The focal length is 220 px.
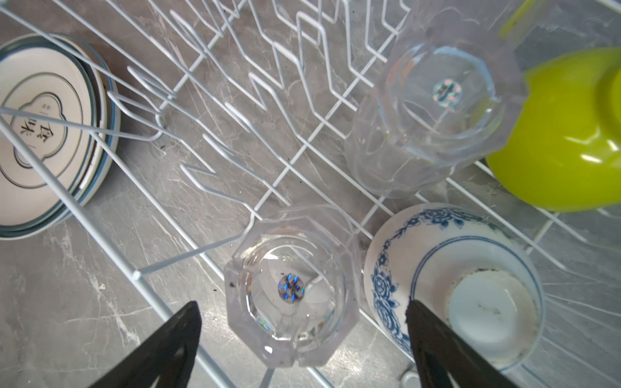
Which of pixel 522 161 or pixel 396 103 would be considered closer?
pixel 396 103

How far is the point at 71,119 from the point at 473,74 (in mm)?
349

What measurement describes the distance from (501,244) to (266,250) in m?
0.143

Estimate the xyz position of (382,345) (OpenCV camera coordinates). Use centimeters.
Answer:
(7.3, 13.5, 19.9)

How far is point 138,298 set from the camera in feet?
0.767

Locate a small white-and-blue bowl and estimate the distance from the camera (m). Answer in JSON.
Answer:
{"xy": [436, 255], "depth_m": 0.136}

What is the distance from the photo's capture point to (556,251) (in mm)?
190

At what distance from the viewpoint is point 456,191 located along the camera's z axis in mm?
205

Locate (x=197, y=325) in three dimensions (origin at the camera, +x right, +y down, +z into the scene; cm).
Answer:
(-4.5, 5.5, 9.2)

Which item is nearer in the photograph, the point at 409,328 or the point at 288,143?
the point at 409,328

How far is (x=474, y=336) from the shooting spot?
0.123m

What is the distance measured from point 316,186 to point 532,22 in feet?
0.847

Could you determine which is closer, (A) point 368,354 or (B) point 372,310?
(B) point 372,310

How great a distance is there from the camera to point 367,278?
17.3cm

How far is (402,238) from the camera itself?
0.153 metres

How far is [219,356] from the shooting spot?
0.217m

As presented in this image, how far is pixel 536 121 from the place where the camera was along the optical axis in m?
0.147

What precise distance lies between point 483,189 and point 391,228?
0.108 meters
